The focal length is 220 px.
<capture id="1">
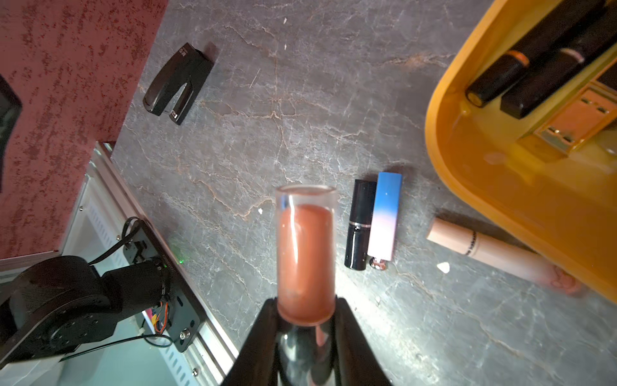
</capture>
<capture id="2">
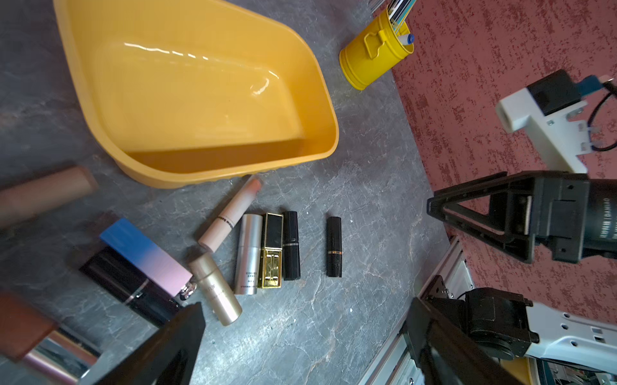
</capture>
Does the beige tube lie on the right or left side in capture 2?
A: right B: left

B

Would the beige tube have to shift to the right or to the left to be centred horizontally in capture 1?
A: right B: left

B

